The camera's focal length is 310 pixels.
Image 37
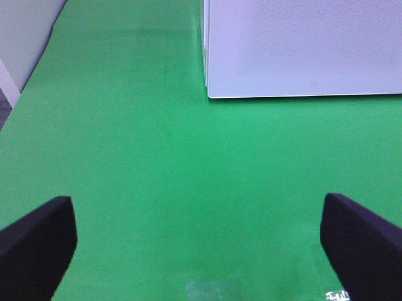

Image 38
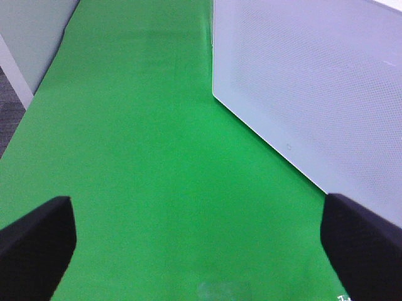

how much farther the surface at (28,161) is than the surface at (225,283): 13 cm
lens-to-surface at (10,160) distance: 47 cm
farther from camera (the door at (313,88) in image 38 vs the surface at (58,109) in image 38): the surface at (58,109) in image 38
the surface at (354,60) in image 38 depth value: 29 cm
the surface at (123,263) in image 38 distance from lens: 35 cm
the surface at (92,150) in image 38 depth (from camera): 47 cm
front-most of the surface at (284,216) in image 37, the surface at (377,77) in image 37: the surface at (284,216) in image 37
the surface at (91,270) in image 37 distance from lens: 34 cm
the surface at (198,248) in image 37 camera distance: 36 cm
